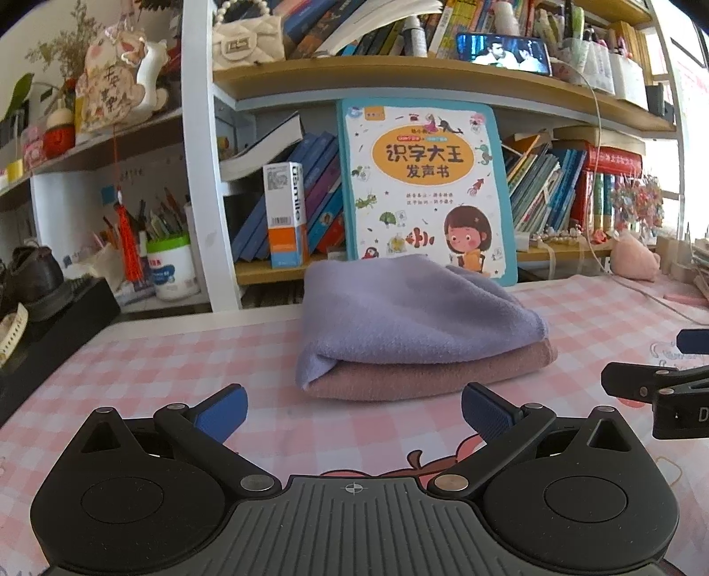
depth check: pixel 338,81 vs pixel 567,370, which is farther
pixel 338,81
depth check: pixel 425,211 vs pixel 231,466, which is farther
pixel 425,211
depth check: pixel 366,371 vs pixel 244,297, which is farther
pixel 244,297
